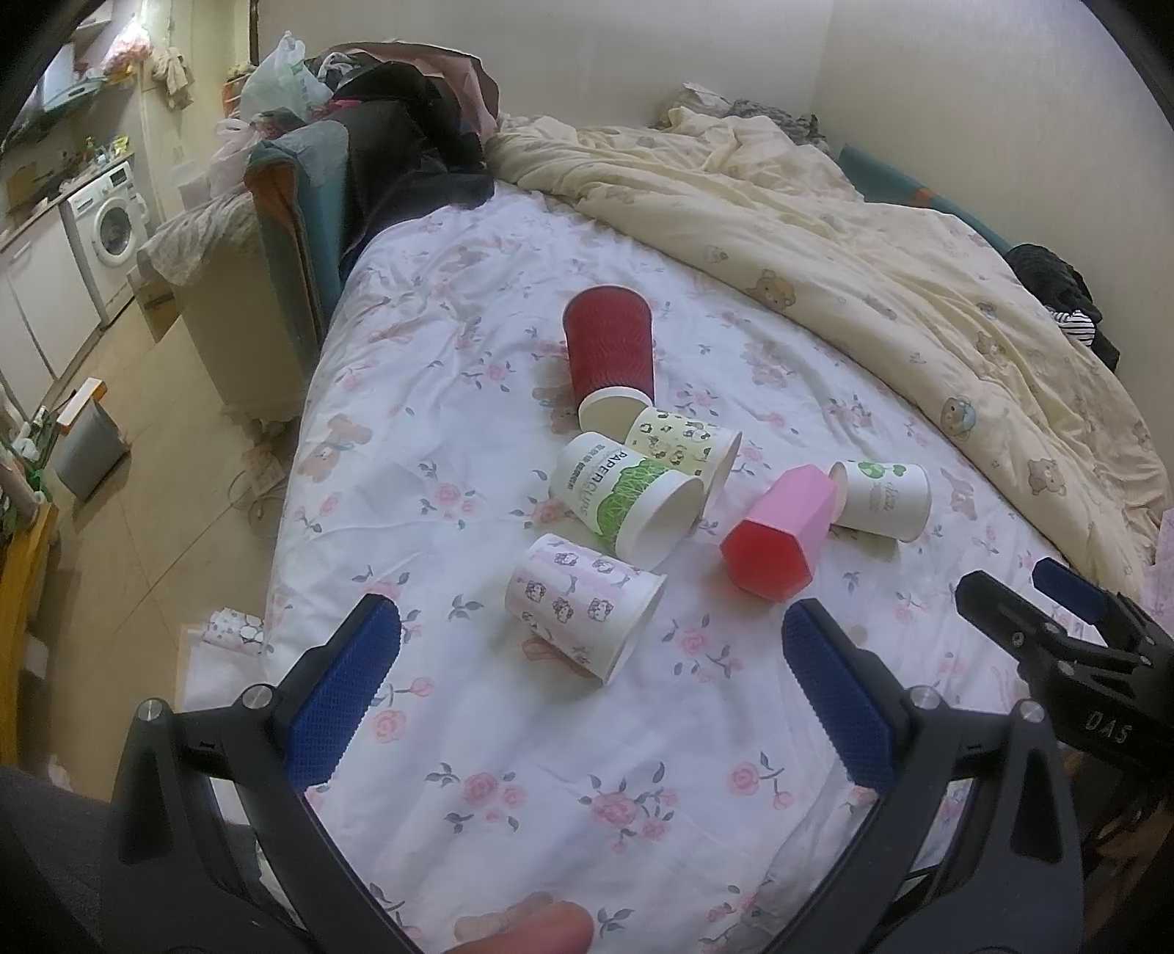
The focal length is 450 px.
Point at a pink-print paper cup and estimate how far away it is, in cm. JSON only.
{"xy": [577, 597], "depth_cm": 22.1}
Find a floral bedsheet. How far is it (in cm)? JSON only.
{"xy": [682, 800], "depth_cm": 20.1}
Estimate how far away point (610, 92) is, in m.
1.112
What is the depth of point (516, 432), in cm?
36.2
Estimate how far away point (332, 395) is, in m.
0.346
